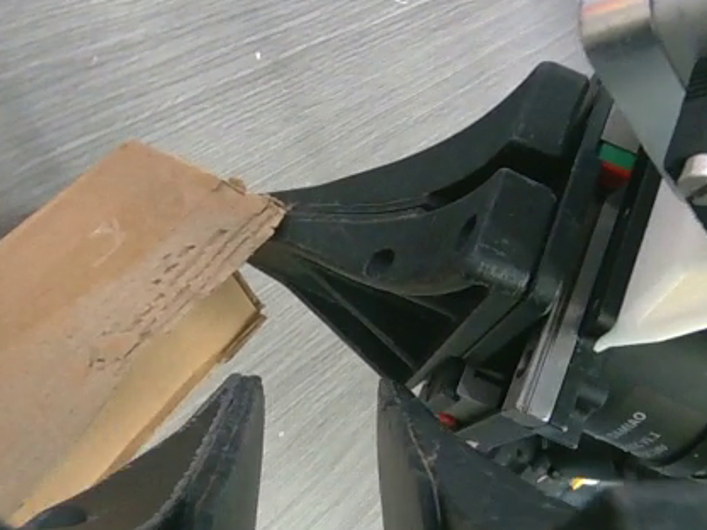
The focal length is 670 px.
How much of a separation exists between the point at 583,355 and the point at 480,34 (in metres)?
0.432

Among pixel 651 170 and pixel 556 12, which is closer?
pixel 651 170

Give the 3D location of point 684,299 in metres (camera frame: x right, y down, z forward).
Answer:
(0.053, 0.006, 0.108)

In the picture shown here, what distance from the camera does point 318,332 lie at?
376mm

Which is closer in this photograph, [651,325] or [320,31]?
[651,325]

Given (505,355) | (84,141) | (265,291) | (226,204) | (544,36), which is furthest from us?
(544,36)

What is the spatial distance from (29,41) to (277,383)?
198 mm

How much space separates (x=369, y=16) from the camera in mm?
430

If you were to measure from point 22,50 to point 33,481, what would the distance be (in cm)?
21.1

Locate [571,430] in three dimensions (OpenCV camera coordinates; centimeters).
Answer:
(4.1, 3.1, 12.5)

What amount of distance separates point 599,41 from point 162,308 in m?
0.120

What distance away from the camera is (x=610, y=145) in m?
0.132

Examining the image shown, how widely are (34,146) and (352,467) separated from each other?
23.9 cm

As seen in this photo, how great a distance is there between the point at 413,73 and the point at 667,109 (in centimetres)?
38.6

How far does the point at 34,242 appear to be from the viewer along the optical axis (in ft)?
0.580

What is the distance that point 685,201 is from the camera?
3.17 inches

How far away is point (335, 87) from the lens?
404 millimetres

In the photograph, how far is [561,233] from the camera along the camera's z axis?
125 mm

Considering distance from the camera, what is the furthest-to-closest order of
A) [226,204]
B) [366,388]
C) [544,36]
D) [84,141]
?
[544,36]
[366,388]
[84,141]
[226,204]

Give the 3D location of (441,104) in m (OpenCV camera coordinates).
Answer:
(0.060, -0.110, 0.470)

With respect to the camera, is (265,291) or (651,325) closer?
(651,325)

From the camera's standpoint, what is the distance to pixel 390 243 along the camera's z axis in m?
0.159

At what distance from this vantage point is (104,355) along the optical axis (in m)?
0.156
